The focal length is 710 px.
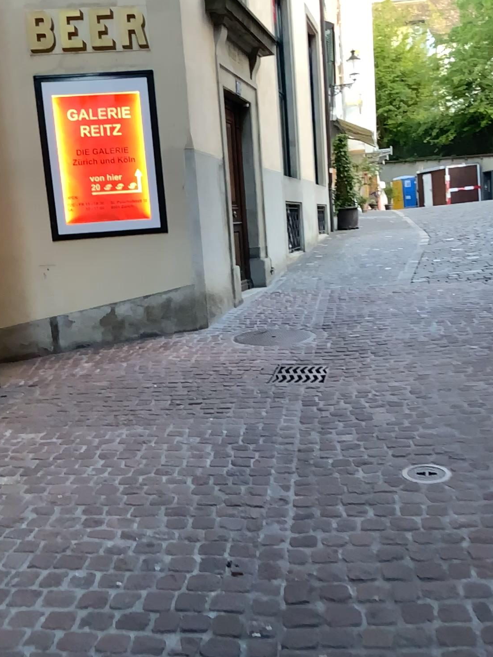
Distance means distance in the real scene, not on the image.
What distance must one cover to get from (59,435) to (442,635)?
2417 mm

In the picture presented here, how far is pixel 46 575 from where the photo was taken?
238cm

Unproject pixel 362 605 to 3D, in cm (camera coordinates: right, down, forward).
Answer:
(35, 84, 216)

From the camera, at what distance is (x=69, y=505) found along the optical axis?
2.92 meters

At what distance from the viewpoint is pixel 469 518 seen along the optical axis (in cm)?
263

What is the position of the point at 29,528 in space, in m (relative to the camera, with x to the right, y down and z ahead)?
(-0.83, 0.76, 2.71)

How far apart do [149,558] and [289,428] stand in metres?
1.49

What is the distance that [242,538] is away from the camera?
8.61 feet

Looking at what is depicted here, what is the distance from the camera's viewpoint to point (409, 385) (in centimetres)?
435

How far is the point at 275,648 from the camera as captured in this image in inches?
78.9

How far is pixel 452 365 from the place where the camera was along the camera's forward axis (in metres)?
4.61

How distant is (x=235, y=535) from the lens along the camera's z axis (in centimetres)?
265

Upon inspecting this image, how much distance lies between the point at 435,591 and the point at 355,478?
92cm

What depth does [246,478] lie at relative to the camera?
10.4 feet

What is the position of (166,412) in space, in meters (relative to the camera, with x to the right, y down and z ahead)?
(-0.48, 0.50, 4.23)
